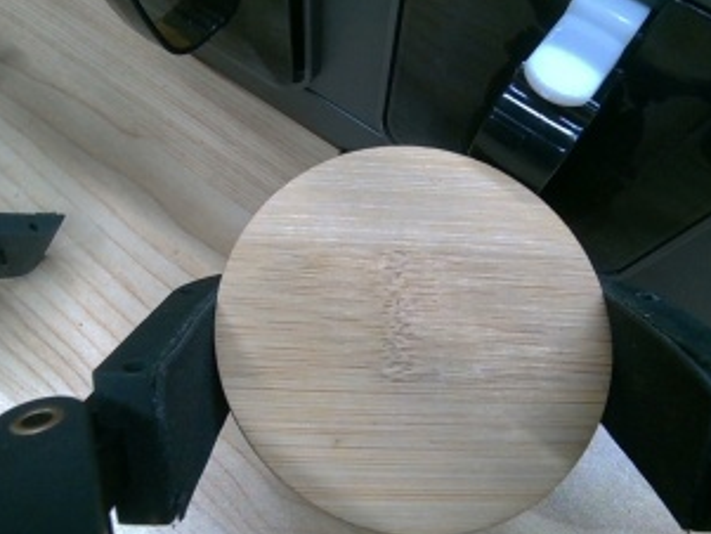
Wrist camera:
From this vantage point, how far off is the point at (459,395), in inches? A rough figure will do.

~3 in

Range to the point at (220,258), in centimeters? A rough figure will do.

~18 cm

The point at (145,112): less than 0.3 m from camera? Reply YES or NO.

YES

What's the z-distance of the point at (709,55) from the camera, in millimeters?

~83 mm

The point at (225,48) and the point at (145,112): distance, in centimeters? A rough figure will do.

~5 cm

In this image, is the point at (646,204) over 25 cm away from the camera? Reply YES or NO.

NO

